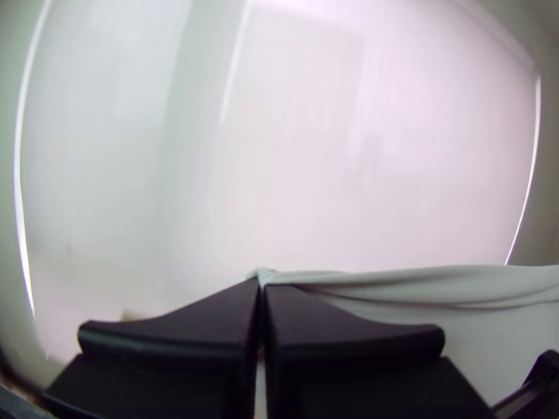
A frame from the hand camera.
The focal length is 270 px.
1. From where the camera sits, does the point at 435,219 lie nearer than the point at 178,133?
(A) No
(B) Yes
(A) No
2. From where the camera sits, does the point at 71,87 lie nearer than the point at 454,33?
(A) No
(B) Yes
(B) Yes
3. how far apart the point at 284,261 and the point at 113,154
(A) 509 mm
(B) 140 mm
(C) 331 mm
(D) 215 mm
(A) 509 mm
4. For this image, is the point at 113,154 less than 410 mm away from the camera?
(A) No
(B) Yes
(A) No
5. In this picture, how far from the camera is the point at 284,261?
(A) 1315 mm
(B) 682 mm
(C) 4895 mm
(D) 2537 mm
(B) 682 mm
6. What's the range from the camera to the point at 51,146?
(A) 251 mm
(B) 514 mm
(B) 514 mm
